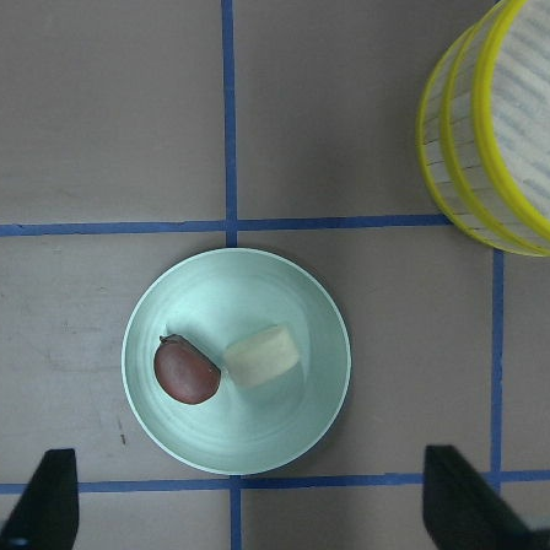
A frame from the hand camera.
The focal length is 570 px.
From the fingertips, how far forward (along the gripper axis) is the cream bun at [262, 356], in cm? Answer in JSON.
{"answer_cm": 31.5}
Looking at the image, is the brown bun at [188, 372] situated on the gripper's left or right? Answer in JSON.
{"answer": "left"}
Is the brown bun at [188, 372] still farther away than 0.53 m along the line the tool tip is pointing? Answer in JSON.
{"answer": false}
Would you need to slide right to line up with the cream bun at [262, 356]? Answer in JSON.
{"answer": true}
